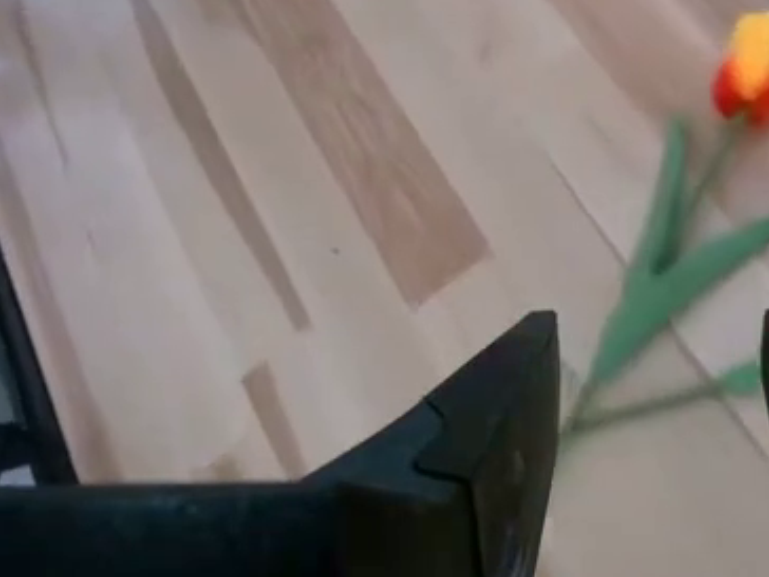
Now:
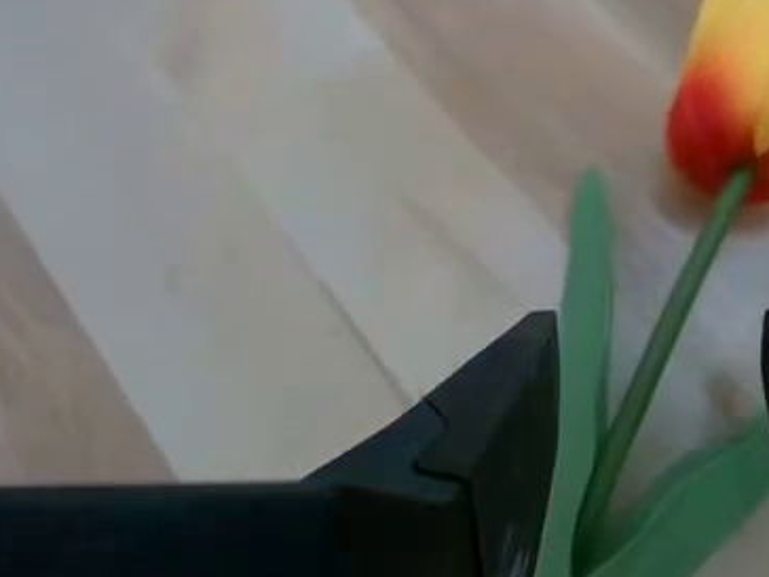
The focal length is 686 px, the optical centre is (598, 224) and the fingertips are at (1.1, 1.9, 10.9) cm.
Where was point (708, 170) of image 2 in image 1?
[730, 110]
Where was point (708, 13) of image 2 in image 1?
[733, 33]
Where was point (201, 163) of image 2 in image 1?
[497, 105]
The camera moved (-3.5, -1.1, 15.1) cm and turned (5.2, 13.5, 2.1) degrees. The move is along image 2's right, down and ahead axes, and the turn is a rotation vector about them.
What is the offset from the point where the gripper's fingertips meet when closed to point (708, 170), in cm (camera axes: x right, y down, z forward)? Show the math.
Same point in image 1: (730, 110)
Lens distortion: small
Corrected for the turn = (730, 110) rotated by (-5.2, -13.5, -2.1) degrees = (563, 173)
Disparity in x = 563 − 708 = -145 px
Pixels from centre = 563 − 598 = -35 px
Depth = (focal length × move right − pixels from centre × move ahead) / disparity = (686 × (-3.5) − (-35) × 15.1) / (-145) = (-2401 − (-528.5)) / (-145) = -1872.5 / (-145) = 12.9 cm
Right of the camera = (x − centre x) × depth / focal length = (708 − 598) × 12.9 / 686 = 2.1 cm
Down from the camera = (y − centre y) × depth / focal length = (170 − 224) × 12.9 / 686 = -1.0 cm
Offset = (right, down, depth) − fingertips = (2.1, -1.0, 12.9) − (1.1, 1.9, 10.9) = (1.0, -2.9, 2.0) cm
If I closed now, would that point be between the fingertips? no
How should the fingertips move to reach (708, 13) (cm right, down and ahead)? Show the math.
Same point in image 1: (733, 33)
Lens distortion: small
Corrected for the turn = (733, 33) rotated by (-5.2, -13.5, -2.1) degrees = (563, 100)
Disparity in x = 563 − 708 = -145 px
Pixels from centre = 563 − 598 = -35 px
Depth = (focal length × move right − pixels from centre × move ahead) / disparity = (686 × (-3.5) − (-35) × 15.1) / (-145) = (-2401 − (-528.5)) / (-145) = -1872.5 / (-145) = 12.9 cm
Right of the camera = (x − centre x) × depth / focal length = (708 − 598) × 12.9 / 686 = 2.1 cm
Down from the camera = (y − centre y) × depth / focal length = (13 − 224) × 12.9 / 686 = -4.0 cm
Offset = (right, down, depth) − fingertips = (2.1, -4.0, 12.9) − (1.1, 1.9, 10.9) = (1.0, -5.9, 2.0) cm
If I closed now, would that point be between the fingertips? no
